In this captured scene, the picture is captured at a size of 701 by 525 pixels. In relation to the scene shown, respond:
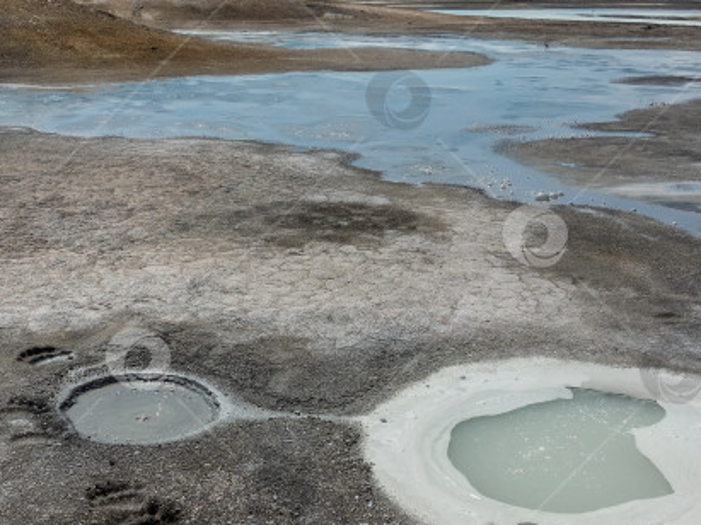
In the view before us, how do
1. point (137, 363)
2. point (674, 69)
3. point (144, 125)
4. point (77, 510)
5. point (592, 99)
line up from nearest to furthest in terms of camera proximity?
point (77, 510) < point (137, 363) < point (144, 125) < point (592, 99) < point (674, 69)

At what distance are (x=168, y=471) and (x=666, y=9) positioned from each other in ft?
225

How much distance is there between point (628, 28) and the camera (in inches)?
1870

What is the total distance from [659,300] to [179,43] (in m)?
26.5

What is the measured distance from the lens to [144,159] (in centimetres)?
1452

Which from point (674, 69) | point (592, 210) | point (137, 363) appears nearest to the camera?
point (137, 363)

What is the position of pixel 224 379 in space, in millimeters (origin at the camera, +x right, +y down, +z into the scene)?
(-1029, 950, 7029)

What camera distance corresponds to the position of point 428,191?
42.9ft

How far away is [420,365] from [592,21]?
49.2 m

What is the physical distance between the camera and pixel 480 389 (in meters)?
7.20

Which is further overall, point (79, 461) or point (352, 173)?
point (352, 173)

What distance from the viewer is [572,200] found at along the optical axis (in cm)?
1300

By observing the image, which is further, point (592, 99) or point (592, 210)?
point (592, 99)

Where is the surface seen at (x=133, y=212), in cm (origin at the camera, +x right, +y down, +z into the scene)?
(-291, -68, 1145)

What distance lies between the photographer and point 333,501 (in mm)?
5568

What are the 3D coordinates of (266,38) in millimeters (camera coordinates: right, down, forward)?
(-3965, -10589, 40889)

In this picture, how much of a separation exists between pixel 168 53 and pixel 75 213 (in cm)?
2030

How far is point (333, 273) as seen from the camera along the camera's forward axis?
377 inches

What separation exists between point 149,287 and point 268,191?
420 centimetres

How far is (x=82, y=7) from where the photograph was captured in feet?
108

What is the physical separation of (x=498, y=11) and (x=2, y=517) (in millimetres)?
64900

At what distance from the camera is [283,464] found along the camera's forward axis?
5908 mm

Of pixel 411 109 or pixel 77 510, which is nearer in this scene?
pixel 77 510
